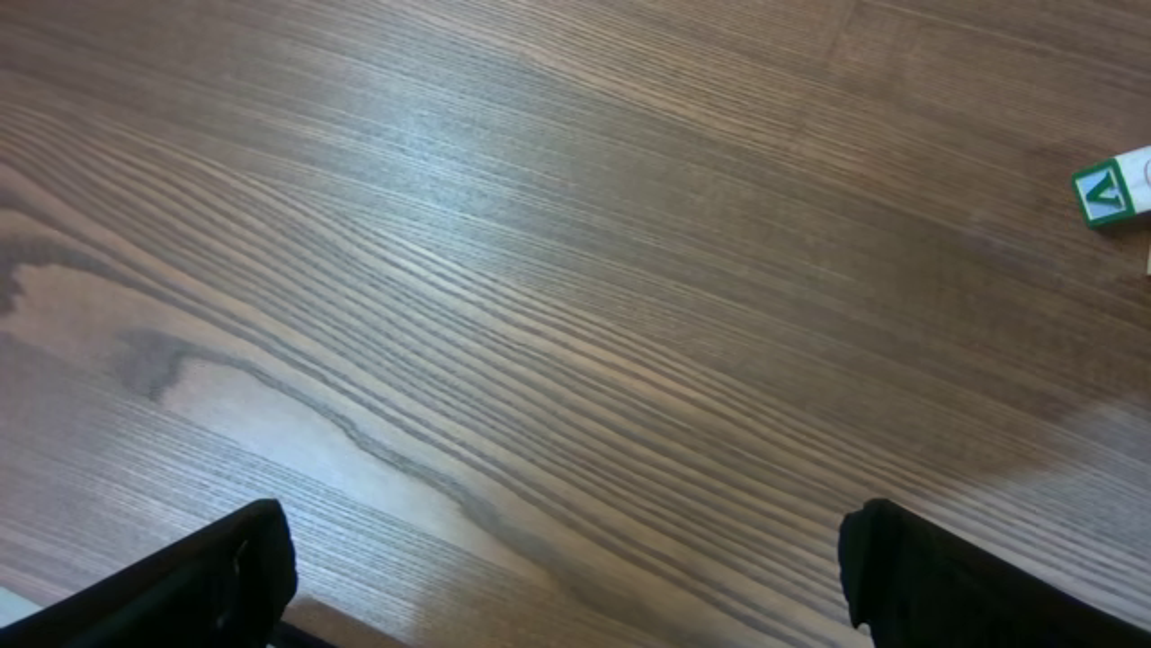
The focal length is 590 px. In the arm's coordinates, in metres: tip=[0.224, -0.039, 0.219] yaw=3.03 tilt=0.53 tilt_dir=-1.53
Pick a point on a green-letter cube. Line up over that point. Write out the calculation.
Green-letter cube: at (1112, 189)
Spot straight below the gripper: (612, 414)
Offset right in the image ≈ 0.247 m
Offset up in the image ≈ 0.115 m
Image right, in the arm's axes = (cos(yaw), sin(yaw)) = (cos(3.03), sin(3.03)) = (-0.994, 0.111)
Image up, in the arm's axes = (-sin(yaw), cos(yaw)) = (-0.111, -0.994)
Move = offset right × image right + offset up × image up = 0.247 × (-0.994, 0.111) + 0.115 × (-0.111, -0.994) = (-0.258, -0.087) m
New position = tip + move = (0.224, -0.039) + (-0.258, -0.087) = (-0.034, -0.126) m
Length of the move = √((-0.258)² + (-0.087)²) = 0.272 m
Lined up before moving (within 0.02 m)? 0.272 ≥ 0.02, so no
